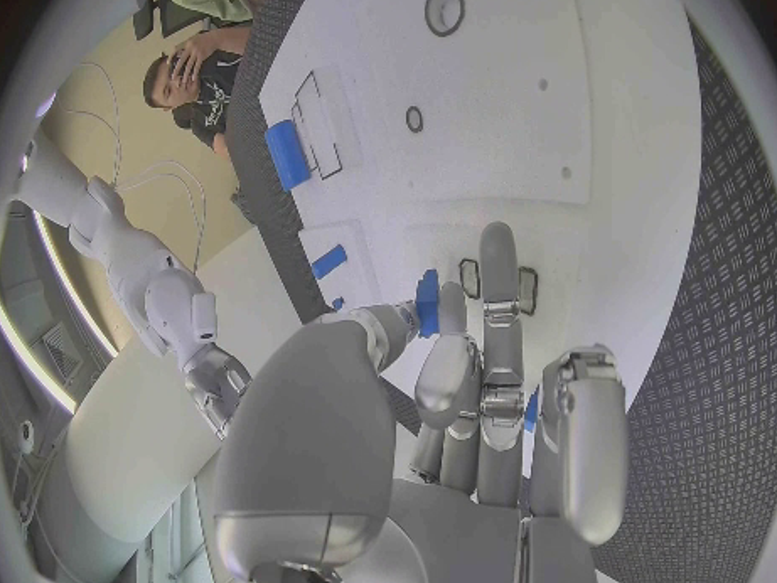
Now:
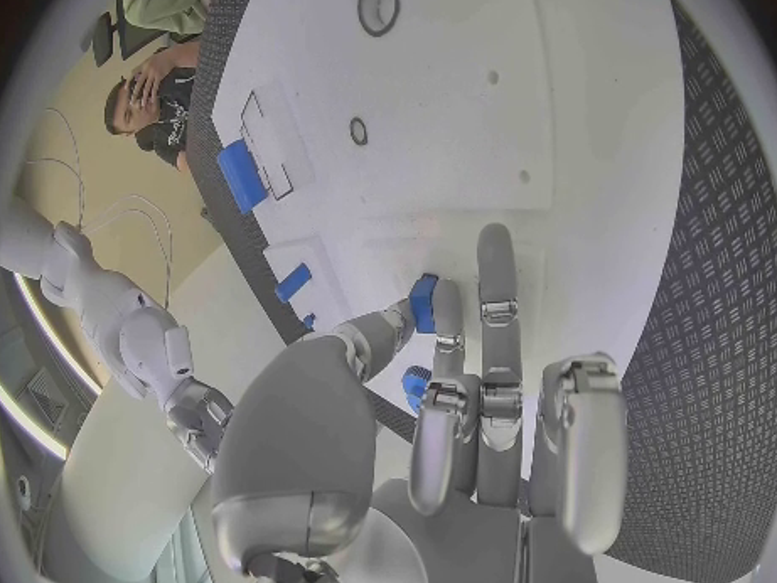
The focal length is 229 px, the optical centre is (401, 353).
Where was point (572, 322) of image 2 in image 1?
[600, 316]
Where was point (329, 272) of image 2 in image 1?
[365, 255]
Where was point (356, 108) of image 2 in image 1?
[414, 98]
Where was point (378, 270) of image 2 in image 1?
[417, 255]
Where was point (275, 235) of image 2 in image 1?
[313, 216]
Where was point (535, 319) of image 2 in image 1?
[566, 310]
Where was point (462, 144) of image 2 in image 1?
[512, 139]
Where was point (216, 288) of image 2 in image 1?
[241, 272]
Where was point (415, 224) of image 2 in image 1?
[460, 211]
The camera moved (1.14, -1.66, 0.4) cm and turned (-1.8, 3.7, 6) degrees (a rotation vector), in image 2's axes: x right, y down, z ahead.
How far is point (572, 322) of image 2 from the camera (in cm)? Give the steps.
Same point in image 1: (600, 316)
Lens distortion: too large to triangulate
Estimated depth ≈ 9.3 cm
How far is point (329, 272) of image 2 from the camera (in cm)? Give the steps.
Same point in image 1: (365, 255)
Lens distortion: too large to triangulate
Estimated depth ≈ 20.4 cm
